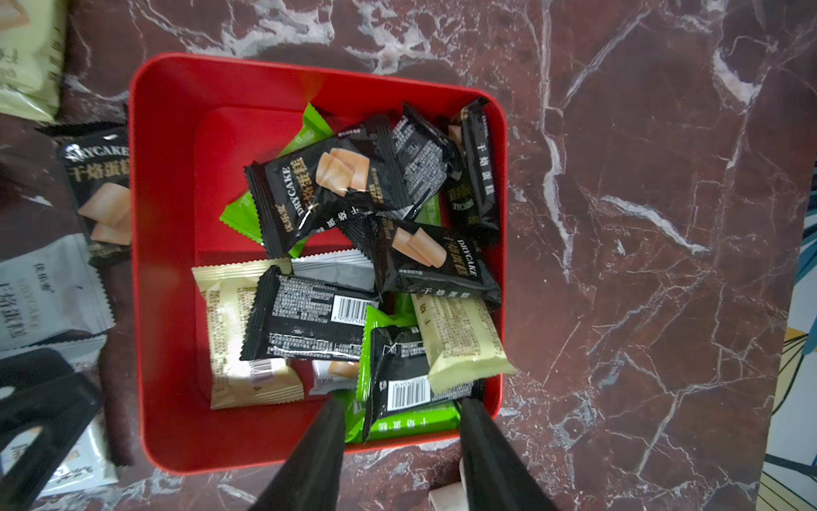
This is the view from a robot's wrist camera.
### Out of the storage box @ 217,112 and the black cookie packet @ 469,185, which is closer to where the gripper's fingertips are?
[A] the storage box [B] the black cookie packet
[B]

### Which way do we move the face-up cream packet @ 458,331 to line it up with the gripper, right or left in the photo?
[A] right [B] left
[B]

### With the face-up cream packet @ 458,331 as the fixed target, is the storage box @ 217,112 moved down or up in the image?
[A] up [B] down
[B]

